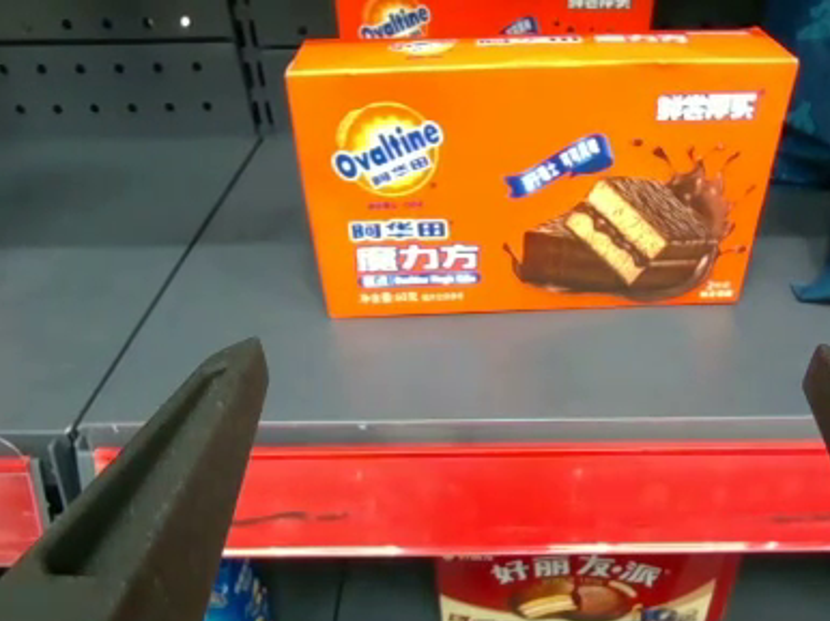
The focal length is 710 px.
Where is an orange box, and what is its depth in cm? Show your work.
Position in the image: (538, 162)
Endpoints: (301, 179), (770, 169)
Span in pixels = √((770 - 301)² + (179 - 169)²) = 469 px
True span ≈ 17.9 cm
Depth = focal length × true span / span in pixels = 710 × 17.9 / 469 = 27.1 cm
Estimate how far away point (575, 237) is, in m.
0.28
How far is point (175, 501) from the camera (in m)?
0.09
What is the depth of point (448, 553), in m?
0.26
